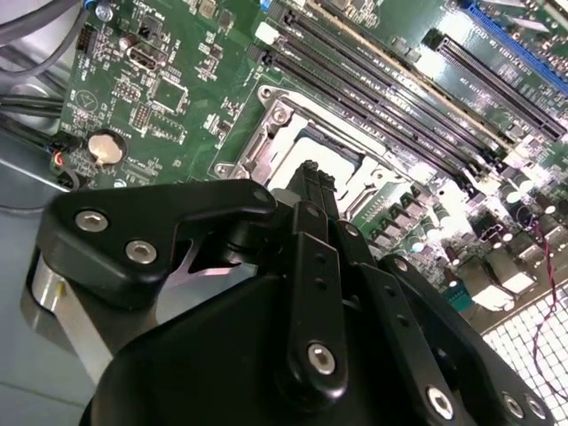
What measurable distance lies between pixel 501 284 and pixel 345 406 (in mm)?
214

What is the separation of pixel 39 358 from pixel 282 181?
0.488 ft

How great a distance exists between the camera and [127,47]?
0.17 metres

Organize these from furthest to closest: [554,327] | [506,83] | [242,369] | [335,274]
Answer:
[554,327], [506,83], [335,274], [242,369]

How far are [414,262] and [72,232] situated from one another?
9.27 inches

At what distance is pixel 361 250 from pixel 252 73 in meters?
0.12

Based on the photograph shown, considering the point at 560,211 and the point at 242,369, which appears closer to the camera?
the point at 242,369

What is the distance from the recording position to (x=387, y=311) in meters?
0.08

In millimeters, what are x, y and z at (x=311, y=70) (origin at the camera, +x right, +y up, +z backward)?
(15, 73, -181)

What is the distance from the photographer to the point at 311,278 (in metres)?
0.08

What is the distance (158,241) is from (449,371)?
79 mm

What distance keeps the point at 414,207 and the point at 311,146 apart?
0.259 feet

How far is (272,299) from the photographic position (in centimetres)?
8.1

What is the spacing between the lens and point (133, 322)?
7.0 centimetres

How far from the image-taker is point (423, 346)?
0.252 feet

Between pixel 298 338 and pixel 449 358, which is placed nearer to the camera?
pixel 298 338

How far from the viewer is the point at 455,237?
0.24 metres

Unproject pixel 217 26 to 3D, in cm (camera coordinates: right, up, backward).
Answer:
(-3.2, 9.2, -17.3)

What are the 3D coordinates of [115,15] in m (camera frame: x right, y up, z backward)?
(-0.083, 0.097, -0.173)

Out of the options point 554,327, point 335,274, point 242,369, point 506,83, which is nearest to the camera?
point 242,369

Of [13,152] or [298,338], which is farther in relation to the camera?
[13,152]

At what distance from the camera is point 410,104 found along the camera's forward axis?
0.618 ft

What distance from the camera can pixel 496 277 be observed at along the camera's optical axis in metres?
0.23
